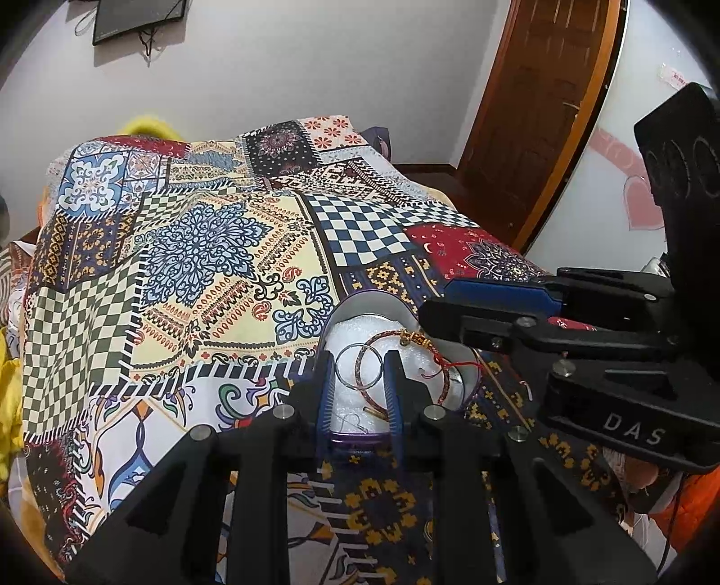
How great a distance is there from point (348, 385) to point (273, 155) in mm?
531

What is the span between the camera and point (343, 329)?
0.174 metres

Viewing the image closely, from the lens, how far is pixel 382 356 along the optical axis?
0.166 m

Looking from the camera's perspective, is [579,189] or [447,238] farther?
[579,189]

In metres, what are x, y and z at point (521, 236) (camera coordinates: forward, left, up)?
(1.069, -0.714, 0.238)

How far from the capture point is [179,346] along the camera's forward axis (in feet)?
0.481

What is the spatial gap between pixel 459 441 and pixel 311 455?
4.1cm

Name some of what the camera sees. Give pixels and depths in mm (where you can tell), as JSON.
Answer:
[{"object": "red-and-gold bangle", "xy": [405, 360]}, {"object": "silver hoop ring", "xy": [355, 368]}, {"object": "purple-rimmed jewelry box", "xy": [360, 439], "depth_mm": 120}, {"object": "wooden door", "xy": [540, 112], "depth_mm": 1119}, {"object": "patterned bedspread", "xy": [202, 251], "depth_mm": 208}]

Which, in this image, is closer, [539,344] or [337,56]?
[539,344]

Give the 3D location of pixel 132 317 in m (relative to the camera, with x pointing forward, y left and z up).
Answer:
(0.159, 0.177, -0.022)

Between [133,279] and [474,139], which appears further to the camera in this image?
[474,139]

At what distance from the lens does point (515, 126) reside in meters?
1.320

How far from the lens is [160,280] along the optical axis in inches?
7.32

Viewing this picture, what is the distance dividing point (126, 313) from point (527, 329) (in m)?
0.255

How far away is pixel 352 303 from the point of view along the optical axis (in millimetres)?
180

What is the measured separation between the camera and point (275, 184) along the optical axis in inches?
17.72

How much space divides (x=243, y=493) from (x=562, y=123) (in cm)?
176.7

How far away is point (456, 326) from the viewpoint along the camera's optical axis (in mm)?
107
